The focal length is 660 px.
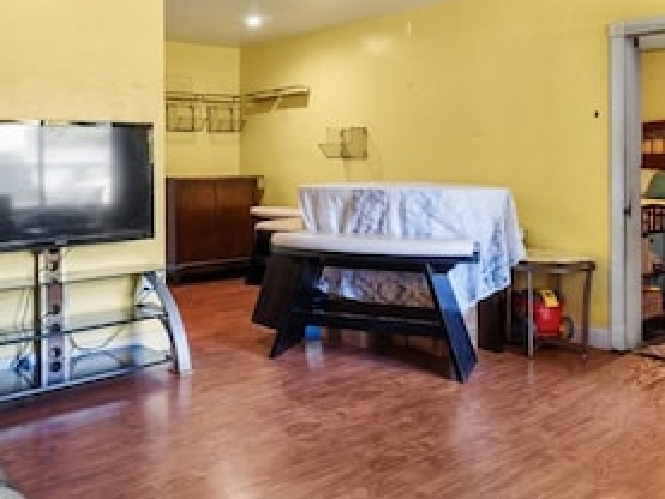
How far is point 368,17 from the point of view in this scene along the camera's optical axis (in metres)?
5.67

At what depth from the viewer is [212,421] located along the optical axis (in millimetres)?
3176

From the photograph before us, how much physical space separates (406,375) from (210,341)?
4.60 feet

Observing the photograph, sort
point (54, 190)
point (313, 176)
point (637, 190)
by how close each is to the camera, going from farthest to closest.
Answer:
1. point (313, 176)
2. point (637, 190)
3. point (54, 190)

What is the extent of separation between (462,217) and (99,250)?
219cm

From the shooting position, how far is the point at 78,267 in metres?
3.82

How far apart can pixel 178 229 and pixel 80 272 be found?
9.22ft

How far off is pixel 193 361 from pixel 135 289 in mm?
572

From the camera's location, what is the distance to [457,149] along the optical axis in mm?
5125

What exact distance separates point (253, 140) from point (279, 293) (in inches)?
128

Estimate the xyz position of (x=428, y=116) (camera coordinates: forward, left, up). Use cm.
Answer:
(530, -77, 110)

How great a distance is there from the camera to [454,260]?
12.4ft

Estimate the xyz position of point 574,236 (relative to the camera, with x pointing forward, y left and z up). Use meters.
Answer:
(4.50, -1.59, 0.11)

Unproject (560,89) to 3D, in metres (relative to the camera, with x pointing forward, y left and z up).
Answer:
(4.45, -1.53, 1.09)

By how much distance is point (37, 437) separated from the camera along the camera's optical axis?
117 inches

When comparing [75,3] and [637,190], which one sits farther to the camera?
[637,190]

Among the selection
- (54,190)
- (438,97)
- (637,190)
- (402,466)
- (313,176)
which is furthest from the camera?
(313,176)

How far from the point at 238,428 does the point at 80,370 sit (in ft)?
3.47

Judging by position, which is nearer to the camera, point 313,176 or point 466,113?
point 466,113

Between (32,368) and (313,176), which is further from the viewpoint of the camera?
(313,176)

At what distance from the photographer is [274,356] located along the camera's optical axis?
4146mm

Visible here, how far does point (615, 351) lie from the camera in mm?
4387

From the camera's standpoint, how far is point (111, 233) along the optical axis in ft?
11.7
